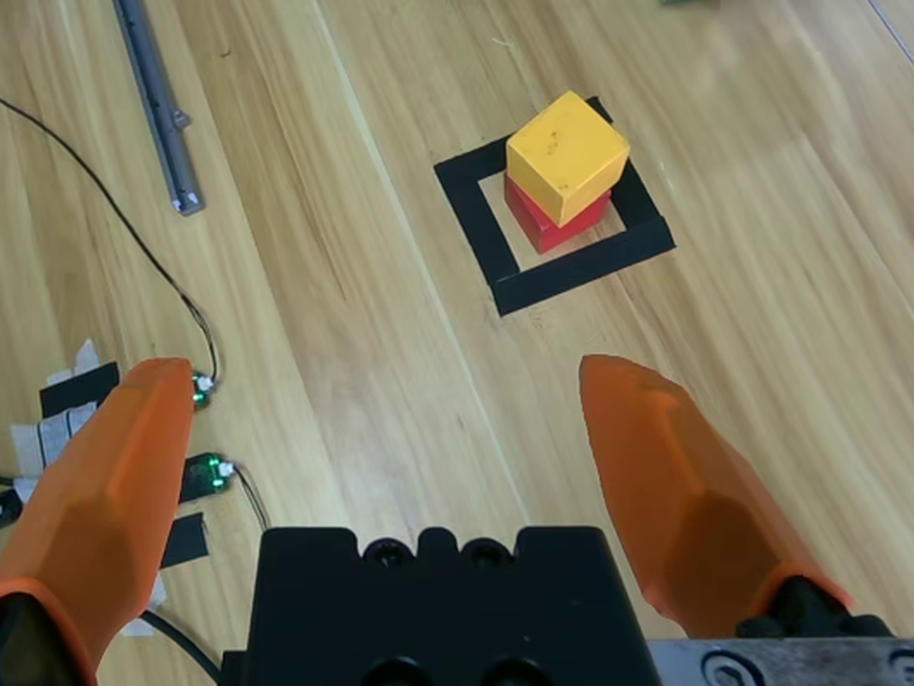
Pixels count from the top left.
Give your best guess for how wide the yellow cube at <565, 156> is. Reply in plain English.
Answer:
Side to side, the width of the yellow cube at <565, 156> is about 1.9 in.
